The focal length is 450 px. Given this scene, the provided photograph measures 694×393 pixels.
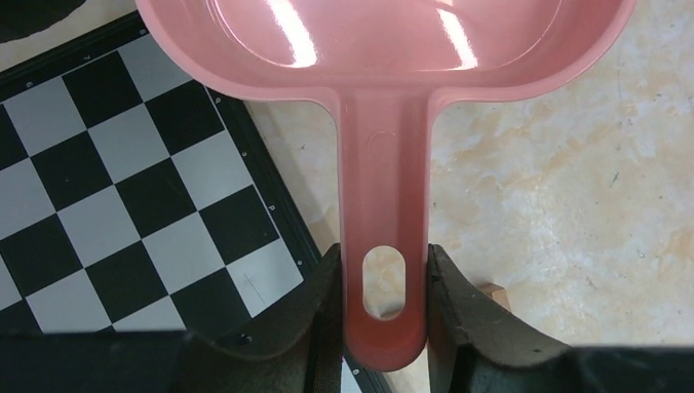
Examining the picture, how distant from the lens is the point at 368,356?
5.17 inches

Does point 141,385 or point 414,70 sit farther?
point 414,70

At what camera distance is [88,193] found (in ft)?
0.87

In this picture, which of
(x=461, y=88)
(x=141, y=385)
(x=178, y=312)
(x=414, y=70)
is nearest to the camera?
(x=141, y=385)

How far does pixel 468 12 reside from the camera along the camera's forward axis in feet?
0.46

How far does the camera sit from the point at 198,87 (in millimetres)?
268

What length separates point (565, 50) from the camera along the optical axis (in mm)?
123

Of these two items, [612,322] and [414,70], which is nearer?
[414,70]

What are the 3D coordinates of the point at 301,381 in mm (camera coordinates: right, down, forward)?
(-6, 26, 63)

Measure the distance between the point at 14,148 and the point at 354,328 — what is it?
245mm

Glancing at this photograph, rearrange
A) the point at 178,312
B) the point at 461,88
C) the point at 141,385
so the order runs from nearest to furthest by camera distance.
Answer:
1. the point at 141,385
2. the point at 461,88
3. the point at 178,312

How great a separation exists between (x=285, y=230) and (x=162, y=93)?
0.352 feet

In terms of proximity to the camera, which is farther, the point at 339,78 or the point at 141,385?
the point at 339,78

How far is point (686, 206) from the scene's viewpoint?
0.27m

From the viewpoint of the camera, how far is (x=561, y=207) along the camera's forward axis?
0.906 ft

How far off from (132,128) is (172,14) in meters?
0.15

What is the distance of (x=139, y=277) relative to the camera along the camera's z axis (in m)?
0.26

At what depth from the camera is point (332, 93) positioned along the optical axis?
0.410ft

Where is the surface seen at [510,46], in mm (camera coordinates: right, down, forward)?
(54, -49, 141)

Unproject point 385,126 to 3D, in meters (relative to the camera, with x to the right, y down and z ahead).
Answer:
(0.011, -0.020, 0.126)

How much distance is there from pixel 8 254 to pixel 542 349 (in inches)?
11.65

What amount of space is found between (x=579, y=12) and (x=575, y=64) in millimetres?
27

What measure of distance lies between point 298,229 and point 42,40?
0.20 metres
